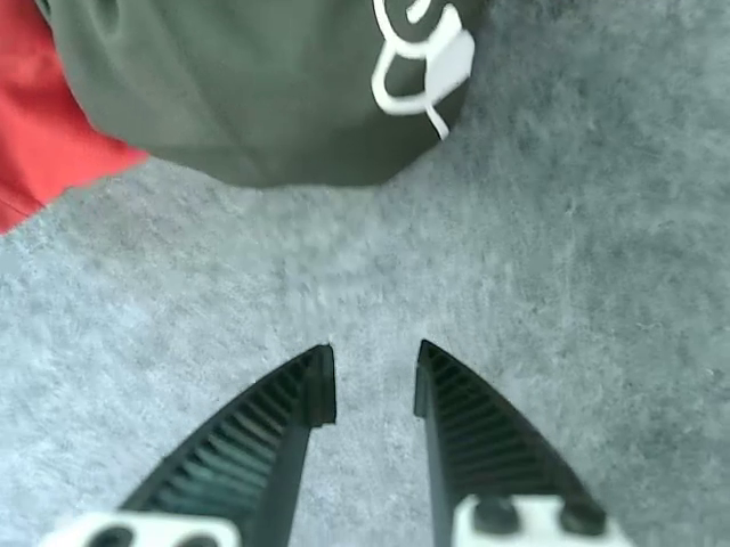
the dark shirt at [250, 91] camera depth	144 millimeters
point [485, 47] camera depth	190 millimeters
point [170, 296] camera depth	215 millimeters
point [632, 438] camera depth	218 millimeters
